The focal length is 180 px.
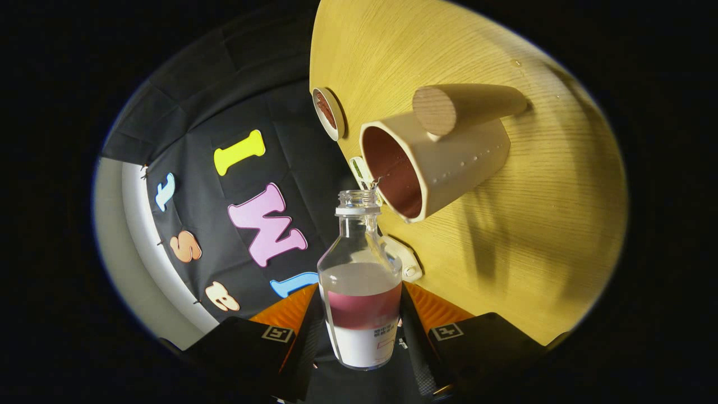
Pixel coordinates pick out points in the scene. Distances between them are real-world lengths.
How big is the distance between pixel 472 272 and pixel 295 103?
1.022 metres

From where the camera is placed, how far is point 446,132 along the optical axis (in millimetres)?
60

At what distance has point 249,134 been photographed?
0.698 metres

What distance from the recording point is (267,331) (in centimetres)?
6.4

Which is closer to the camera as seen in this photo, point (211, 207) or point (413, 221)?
point (413, 221)

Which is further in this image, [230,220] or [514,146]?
[230,220]

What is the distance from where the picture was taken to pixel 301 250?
758mm

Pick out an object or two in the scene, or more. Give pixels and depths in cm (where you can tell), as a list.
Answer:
- bottle (359,280): 10.9 cm
- cup (435,163): 9.6 cm
- coaster (328,112)
- table (532,235)

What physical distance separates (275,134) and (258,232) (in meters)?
0.525

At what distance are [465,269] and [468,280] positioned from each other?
0.036 m

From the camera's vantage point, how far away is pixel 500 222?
0.174m

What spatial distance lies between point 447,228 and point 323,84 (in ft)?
1.715

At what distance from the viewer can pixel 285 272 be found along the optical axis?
0.750 metres

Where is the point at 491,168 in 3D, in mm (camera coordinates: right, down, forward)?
(106, -39, 124)

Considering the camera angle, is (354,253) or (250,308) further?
(250,308)

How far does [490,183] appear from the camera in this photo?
0.547ft

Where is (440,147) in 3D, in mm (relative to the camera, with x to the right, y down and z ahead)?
(44, -41, 96)

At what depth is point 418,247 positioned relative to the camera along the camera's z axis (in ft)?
1.471
